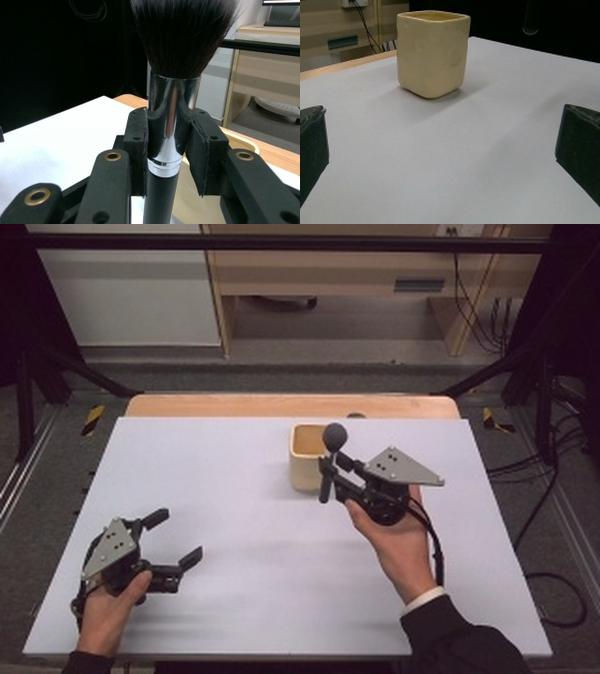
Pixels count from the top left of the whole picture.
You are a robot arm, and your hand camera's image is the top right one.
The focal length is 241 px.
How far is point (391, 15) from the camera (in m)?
1.708
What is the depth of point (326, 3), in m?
1.386
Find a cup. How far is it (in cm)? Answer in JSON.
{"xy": [433, 52], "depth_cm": 30.6}
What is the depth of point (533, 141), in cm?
26.2
